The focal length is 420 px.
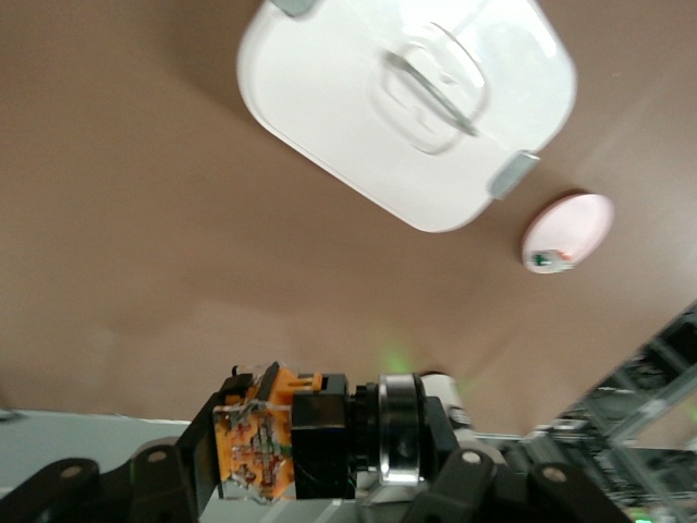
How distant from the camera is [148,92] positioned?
0.469m

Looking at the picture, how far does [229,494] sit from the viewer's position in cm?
13.1

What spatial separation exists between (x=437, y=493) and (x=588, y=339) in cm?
120.0

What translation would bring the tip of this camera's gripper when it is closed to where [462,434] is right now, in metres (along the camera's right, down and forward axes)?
(0.242, 0.291, 0.720)

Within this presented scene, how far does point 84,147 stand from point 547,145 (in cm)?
65.9

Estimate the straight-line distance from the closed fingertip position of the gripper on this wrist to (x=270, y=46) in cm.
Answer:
30.3

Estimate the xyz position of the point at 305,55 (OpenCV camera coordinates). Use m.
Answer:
(-0.039, -0.177, 0.352)

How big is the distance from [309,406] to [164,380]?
718mm

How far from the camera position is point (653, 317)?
45.19 inches

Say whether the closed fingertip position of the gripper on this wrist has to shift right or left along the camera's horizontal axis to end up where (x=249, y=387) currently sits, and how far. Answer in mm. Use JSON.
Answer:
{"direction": "left", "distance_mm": 23}

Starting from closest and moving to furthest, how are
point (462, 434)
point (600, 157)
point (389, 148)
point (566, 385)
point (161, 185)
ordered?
point (389, 148) → point (161, 185) → point (600, 157) → point (462, 434) → point (566, 385)

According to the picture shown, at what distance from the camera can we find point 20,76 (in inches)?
16.83

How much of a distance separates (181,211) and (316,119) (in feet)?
0.892

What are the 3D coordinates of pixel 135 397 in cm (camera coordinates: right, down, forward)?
(-39.0, 23.6, 75.5)

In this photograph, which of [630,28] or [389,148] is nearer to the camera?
[389,148]

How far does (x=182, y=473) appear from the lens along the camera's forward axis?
0.343ft

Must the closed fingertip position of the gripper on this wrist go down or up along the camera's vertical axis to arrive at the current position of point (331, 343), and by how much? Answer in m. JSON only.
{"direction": "down", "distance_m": 0.088}

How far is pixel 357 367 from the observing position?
893 mm

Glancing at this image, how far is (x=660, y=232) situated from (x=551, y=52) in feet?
2.311

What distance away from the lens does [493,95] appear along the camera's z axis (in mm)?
428

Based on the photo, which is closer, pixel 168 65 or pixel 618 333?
pixel 168 65

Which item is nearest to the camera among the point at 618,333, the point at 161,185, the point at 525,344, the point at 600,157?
the point at 161,185

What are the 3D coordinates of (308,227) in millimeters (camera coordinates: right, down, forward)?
(-65, -59, 641)

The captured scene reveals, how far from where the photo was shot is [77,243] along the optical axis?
1.803ft

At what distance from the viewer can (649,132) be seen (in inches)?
28.64

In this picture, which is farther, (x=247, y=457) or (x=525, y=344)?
(x=525, y=344)

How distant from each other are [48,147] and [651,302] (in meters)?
1.304
